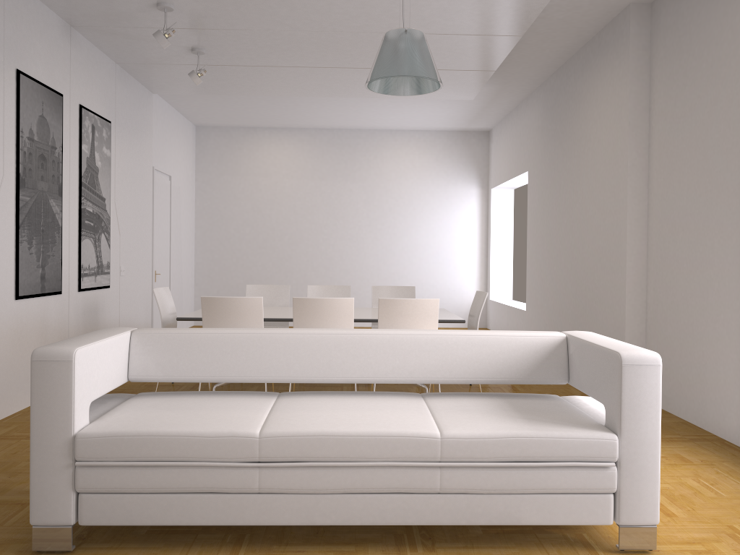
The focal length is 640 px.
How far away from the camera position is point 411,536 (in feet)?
9.34

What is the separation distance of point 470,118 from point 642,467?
8307 mm

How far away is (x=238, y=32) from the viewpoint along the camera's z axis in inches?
235

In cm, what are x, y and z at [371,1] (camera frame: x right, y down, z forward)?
(1, -214, 521)

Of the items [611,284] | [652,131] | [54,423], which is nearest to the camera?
[54,423]

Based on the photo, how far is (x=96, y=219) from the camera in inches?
254

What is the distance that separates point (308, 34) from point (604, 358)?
439 cm

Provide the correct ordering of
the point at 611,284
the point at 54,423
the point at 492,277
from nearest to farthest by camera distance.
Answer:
1. the point at 54,423
2. the point at 611,284
3. the point at 492,277

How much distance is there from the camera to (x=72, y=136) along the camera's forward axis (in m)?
5.93

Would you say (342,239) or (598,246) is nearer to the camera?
(598,246)

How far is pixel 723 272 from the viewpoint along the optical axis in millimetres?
4499

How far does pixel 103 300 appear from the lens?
672 centimetres

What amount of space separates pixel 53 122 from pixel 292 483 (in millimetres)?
4312

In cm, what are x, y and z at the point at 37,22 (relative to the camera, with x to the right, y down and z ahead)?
(-272, -197, 524)

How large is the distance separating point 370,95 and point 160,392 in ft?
18.9

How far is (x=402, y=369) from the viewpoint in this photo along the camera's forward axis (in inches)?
129

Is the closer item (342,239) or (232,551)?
(232,551)

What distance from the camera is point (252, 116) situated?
10.4 meters

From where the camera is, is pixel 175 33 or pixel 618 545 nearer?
pixel 618 545

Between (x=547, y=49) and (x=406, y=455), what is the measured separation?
5.56 metres

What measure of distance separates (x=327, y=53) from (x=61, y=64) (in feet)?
8.22

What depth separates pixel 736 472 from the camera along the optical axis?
3.77 meters

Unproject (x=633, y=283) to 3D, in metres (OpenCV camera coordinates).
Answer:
(2.33, 0.17, 5.66)
